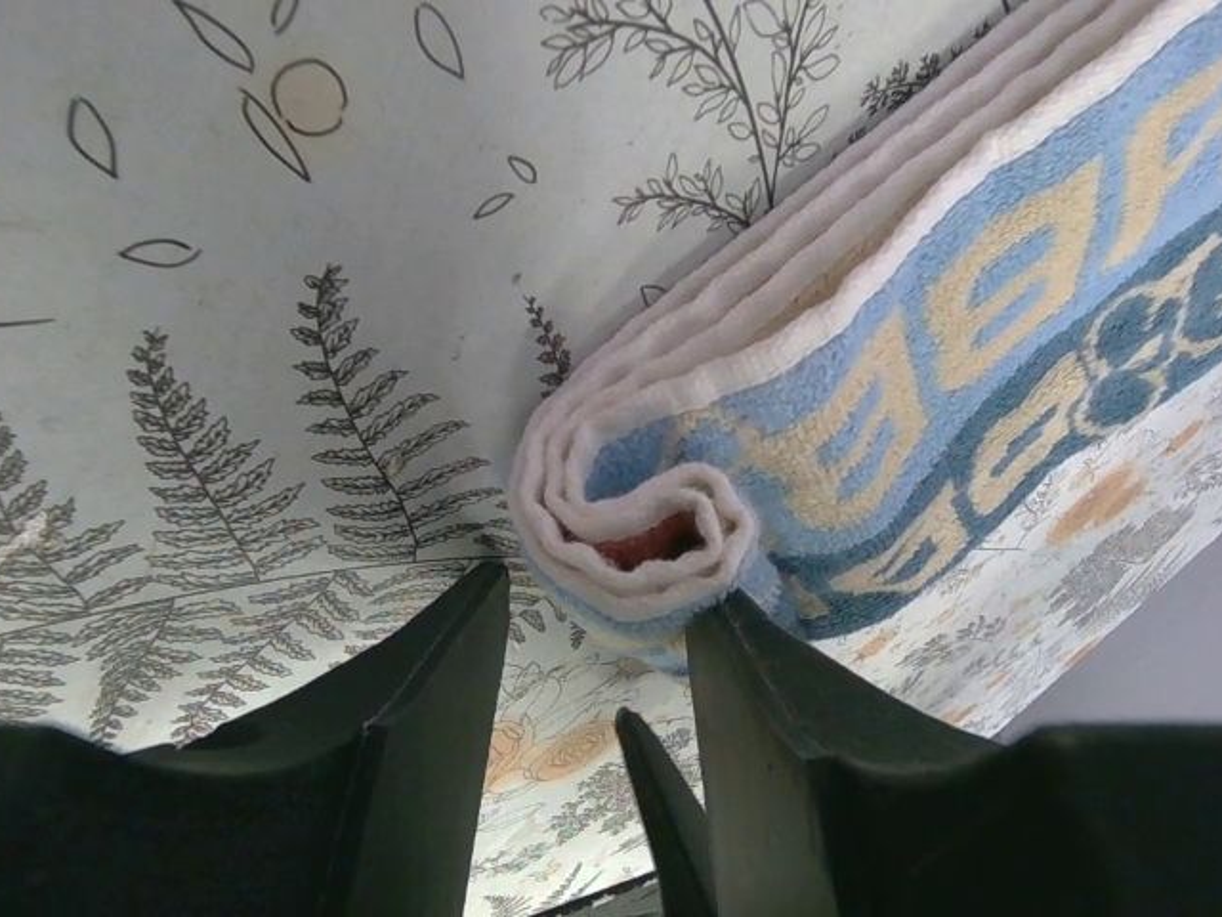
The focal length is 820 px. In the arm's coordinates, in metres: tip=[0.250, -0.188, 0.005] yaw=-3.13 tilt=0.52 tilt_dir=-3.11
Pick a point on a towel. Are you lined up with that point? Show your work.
Towel: pixel (1138, 176)
Where the gripper would land: (590, 574)
Error right in the picture ≈ 0.104 m
Error up in the picture ≈ 0.054 m
Picture right, in the arm's axes = (cos(yaw), sin(yaw)) = (cos(-3.13), sin(-3.13)) = (-1.000, -0.012)
Picture up, in the arm's axes = (-sin(yaw), cos(yaw)) = (0.012, -1.000)
Move = error right × picture right + error up × picture up = 0.104 × (-1.000, -0.012) + 0.054 × (0.012, -1.000) = (-0.103, -0.055) m
Target = tip + move = (0.250, -0.188) + (-0.103, -0.055) = (0.147, -0.243) m
Length of the move = √((-0.103)² + (-0.055)²) = 0.117 m
Lined up (within 0.02 m)? 0.117 ≥ 0.02, so no
